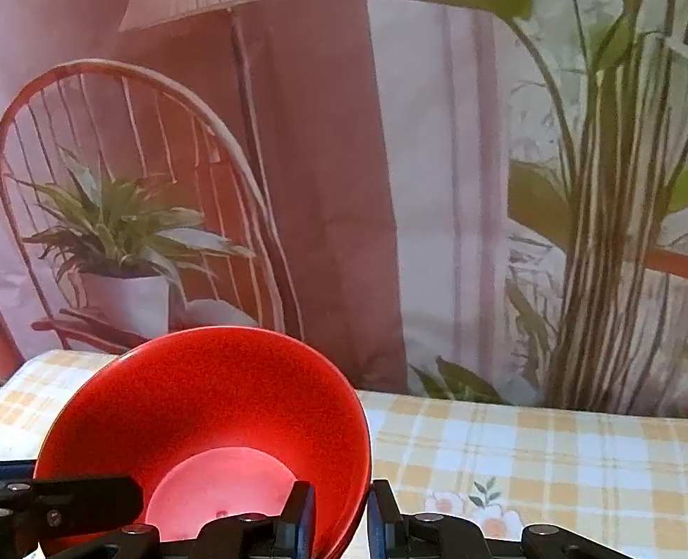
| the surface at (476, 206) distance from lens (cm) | 39.8 |
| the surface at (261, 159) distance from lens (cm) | 43.7 |
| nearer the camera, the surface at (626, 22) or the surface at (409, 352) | surface at (626, 22) |
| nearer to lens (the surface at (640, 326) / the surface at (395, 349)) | surface at (640, 326) |
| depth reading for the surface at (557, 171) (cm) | 35.9 |
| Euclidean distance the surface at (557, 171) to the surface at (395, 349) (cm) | 23.2 |
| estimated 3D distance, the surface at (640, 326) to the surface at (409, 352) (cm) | 21.7 |
